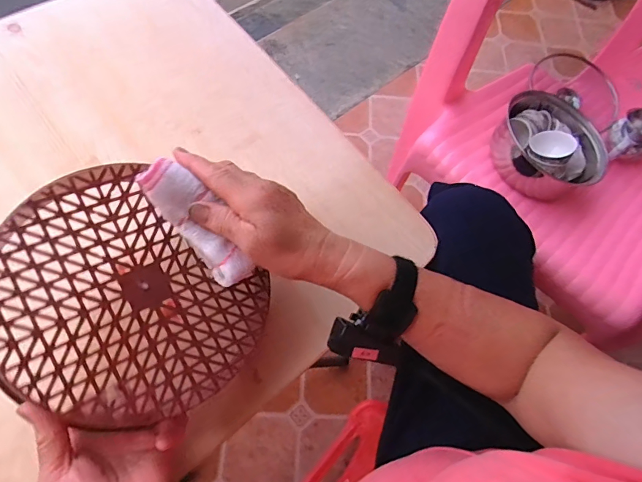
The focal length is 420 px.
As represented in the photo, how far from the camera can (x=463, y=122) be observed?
640mm

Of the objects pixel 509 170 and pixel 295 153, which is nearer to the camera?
pixel 295 153

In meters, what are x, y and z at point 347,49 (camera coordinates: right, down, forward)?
(0.080, -0.575, 1.254)

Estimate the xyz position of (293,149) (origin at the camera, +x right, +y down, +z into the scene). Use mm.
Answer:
(-33, -113, 520)

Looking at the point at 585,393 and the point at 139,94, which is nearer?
the point at 585,393

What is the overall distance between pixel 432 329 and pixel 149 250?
24.4 centimetres

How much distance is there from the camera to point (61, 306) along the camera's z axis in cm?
31.1

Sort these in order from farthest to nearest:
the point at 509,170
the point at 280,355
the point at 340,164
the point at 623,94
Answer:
the point at 623,94 → the point at 509,170 → the point at 340,164 → the point at 280,355

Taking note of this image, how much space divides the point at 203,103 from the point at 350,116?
70.6 centimetres

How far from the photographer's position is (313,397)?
858 millimetres

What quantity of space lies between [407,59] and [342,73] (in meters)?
0.216

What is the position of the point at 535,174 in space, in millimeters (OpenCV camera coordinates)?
(303, -94, 572)

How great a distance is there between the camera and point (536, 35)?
48.52 inches

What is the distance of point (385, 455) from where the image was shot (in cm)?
51.2

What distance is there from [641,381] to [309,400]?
0.669 metres

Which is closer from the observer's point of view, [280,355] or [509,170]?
[280,355]

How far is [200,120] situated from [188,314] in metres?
0.268

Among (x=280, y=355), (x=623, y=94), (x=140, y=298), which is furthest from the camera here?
(x=623, y=94)

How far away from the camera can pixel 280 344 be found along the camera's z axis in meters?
0.448

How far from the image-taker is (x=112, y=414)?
0.316 metres

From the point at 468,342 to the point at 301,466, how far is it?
1.995 feet

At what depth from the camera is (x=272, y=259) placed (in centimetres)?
33.8

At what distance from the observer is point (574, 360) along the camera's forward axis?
0.315 metres
